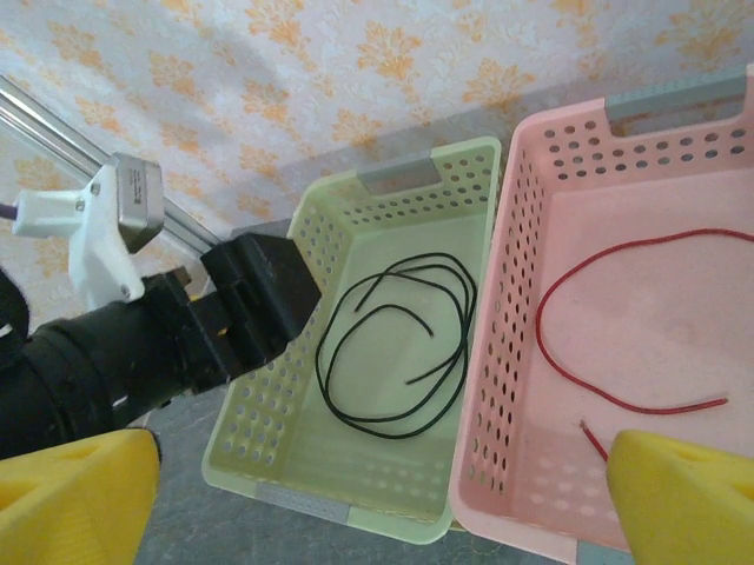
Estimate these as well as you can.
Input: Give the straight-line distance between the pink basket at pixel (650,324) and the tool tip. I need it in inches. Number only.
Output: 11.2
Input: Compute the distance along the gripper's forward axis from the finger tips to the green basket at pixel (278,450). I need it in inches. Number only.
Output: 9.0
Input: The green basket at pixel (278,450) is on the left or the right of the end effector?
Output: left
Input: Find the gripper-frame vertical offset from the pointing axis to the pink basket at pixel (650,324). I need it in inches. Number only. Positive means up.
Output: -3.6
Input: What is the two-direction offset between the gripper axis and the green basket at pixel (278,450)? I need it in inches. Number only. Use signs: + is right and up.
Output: (-3.6, -9.5)
